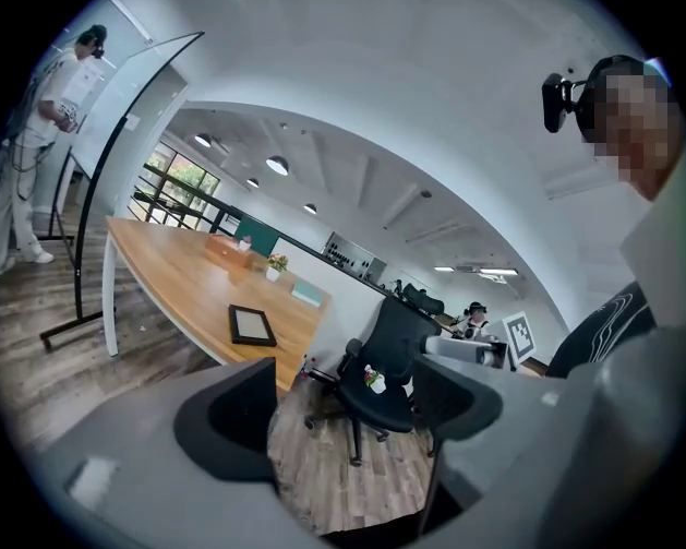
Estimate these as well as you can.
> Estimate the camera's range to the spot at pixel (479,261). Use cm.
398.3 cm
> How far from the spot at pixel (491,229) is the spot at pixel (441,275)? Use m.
5.550 m
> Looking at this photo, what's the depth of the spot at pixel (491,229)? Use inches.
53.3 in
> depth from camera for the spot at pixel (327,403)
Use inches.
44.3 in
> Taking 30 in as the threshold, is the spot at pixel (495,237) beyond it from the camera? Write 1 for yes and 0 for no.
1
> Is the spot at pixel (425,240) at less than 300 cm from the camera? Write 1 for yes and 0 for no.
0
